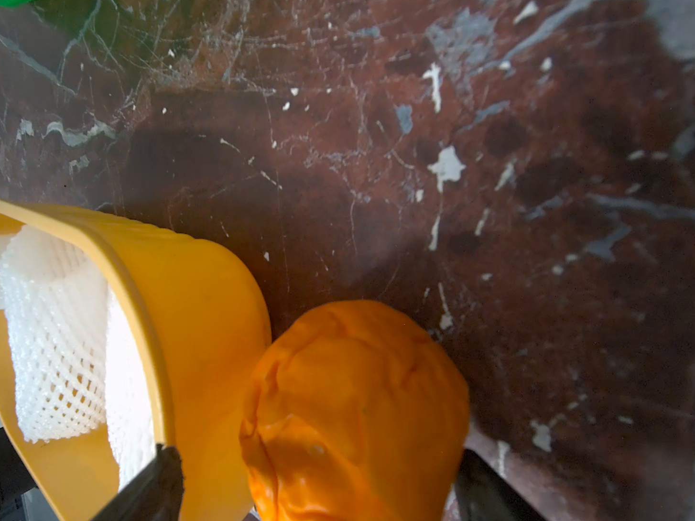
What horizontal-and-vertical displacement aligns the gripper with the bright orange at (x=355, y=422), in inches? No need to be exact. Use a full sentence.
The horizontal and vertical correction to target the bright orange at (x=355, y=422) is 0 inches right and 1 inch up.

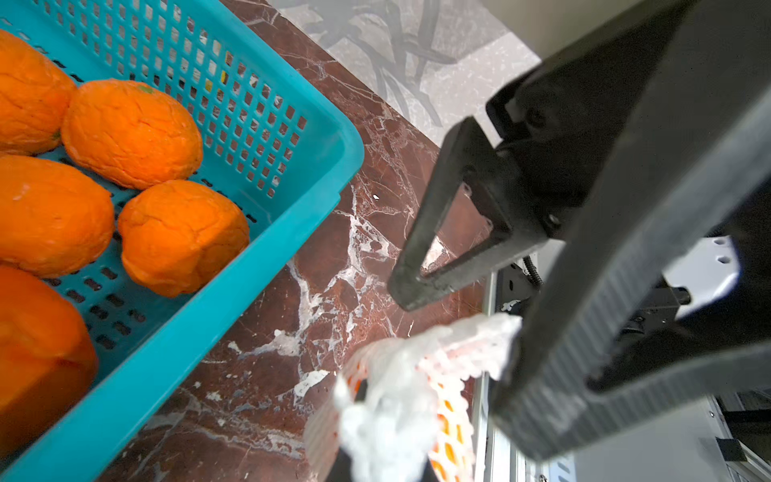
What horizontal-and-vertical displacement aligns the gripper with the small round orange at (x=129, y=133), in inches? No need to be exact. Use a full sentence.
The horizontal and vertical correction to target the small round orange at (x=129, y=133) is 6 inches left and 3 inches up.

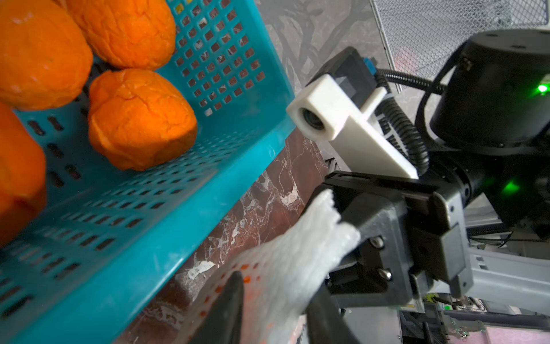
What horizontal-and-vertical displacement aligns the gripper with the small round orange at (x=129, y=29), in inches? No need to be exact. Use a full sentence.
The horizontal and vertical correction to target the small round orange at (x=129, y=29) is 4 inches left and 4 inches up.

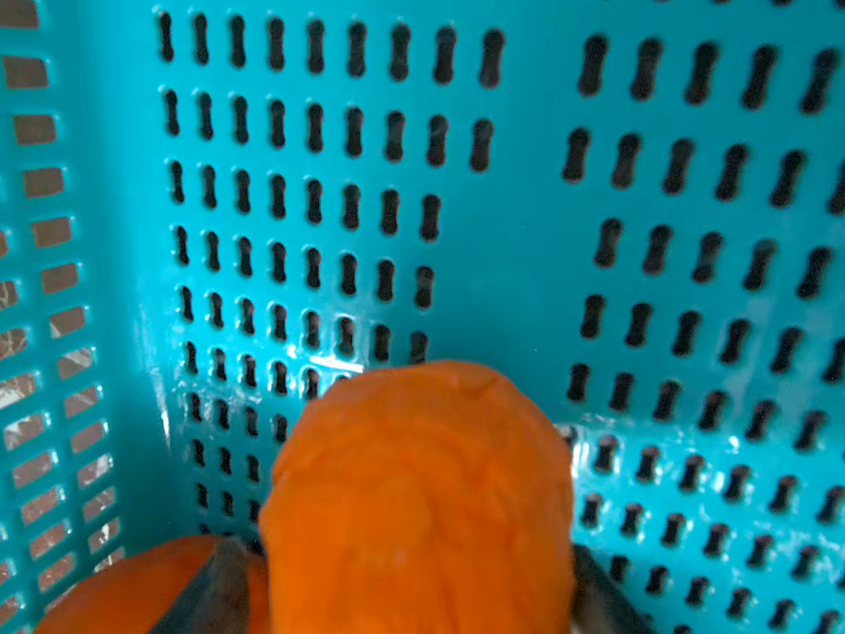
What horizontal-and-vertical displacement aligns the gripper with the bright orange at (x=415, y=524), in inches? No need to be exact. Use a full sentence.
The horizontal and vertical correction to target the bright orange at (x=415, y=524) is 0 inches right and 1 inch up.

